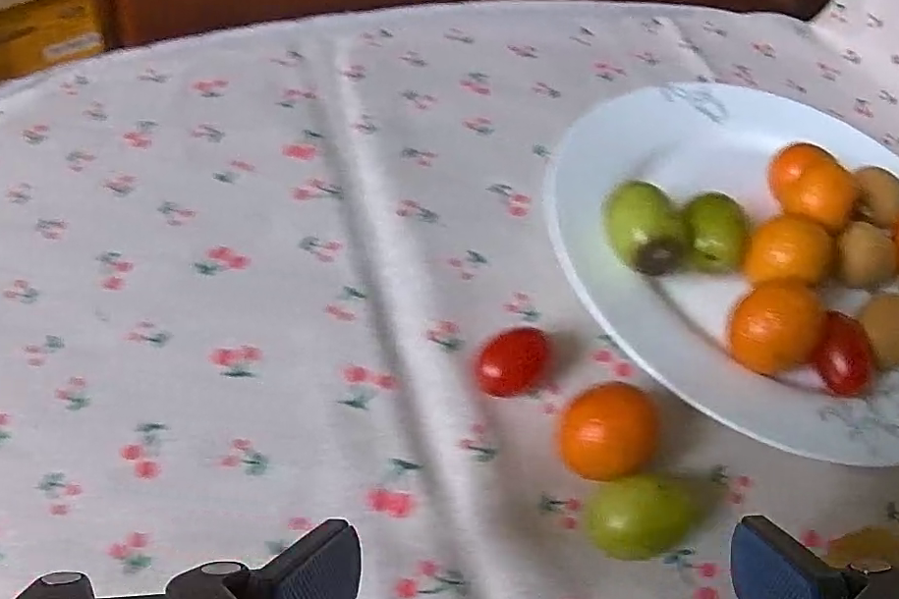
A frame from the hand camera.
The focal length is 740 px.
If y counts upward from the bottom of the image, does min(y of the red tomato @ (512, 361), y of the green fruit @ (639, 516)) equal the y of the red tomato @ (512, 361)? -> no
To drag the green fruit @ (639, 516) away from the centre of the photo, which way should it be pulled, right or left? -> right
